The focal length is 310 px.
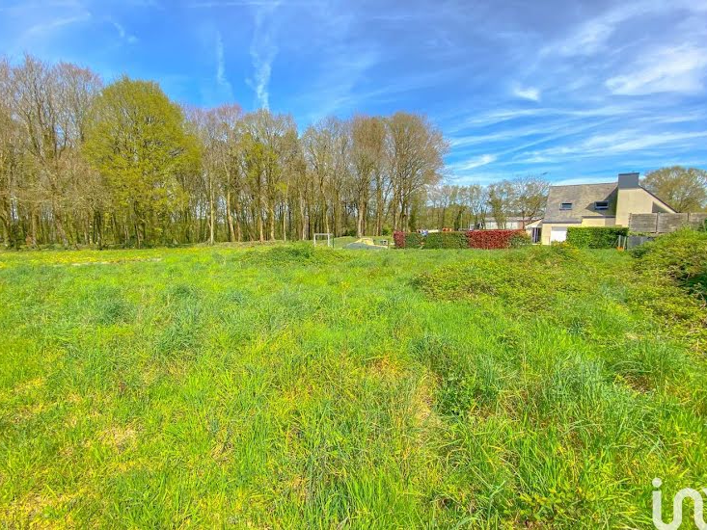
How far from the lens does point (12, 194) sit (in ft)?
64.6

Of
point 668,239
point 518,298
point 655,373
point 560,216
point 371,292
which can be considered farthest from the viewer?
point 560,216

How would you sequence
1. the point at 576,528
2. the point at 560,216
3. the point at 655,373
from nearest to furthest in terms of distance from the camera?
the point at 576,528 → the point at 655,373 → the point at 560,216

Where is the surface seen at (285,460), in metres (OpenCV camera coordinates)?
(-0.48, 1.36, 2.12)

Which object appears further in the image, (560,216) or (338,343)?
(560,216)

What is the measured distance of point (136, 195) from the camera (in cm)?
2230

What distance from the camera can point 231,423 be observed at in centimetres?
247

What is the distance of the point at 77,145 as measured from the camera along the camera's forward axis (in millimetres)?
23967

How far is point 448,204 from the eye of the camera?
6177 centimetres

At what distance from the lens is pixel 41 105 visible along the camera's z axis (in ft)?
72.2

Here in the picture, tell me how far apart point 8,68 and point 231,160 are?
15896 millimetres

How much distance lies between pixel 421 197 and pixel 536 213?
90.2 feet

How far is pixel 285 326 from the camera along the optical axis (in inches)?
176

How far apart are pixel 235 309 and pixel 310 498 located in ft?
12.6

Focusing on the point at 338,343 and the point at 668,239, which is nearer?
the point at 338,343

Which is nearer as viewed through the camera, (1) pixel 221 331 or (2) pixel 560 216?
(1) pixel 221 331

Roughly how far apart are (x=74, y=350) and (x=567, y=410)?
5.24 metres

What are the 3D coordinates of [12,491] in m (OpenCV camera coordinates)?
(-2.16, 1.43, 1.86)

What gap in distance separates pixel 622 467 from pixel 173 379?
3772mm

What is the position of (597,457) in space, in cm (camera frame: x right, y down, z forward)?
(158, 125, 207)

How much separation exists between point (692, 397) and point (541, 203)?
203ft

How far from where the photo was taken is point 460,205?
2427 inches

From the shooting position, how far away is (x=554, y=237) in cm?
3427
